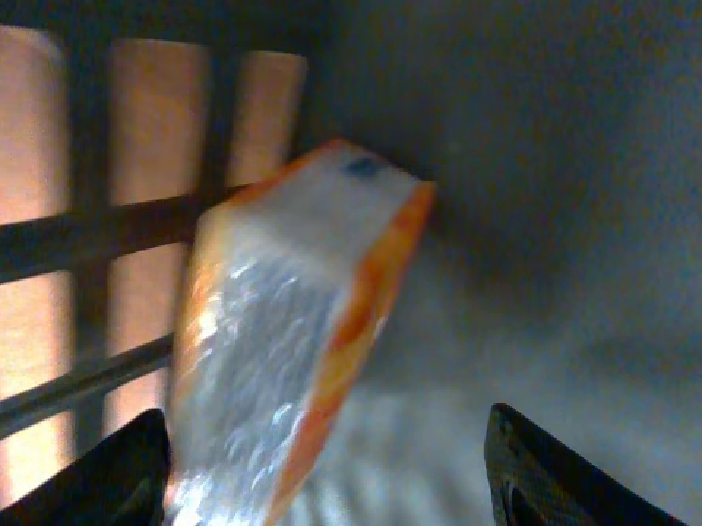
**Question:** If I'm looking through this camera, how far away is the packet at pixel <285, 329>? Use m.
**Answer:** 0.072

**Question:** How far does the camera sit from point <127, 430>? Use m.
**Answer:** 0.079

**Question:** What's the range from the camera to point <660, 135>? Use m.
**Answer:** 0.080

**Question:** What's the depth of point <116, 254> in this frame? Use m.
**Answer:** 0.087

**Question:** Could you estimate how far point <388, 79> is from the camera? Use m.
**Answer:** 0.101

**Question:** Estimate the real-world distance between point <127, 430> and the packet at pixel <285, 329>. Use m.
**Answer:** 0.034

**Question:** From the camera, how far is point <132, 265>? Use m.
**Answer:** 0.091

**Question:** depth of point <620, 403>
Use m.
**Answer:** 0.096

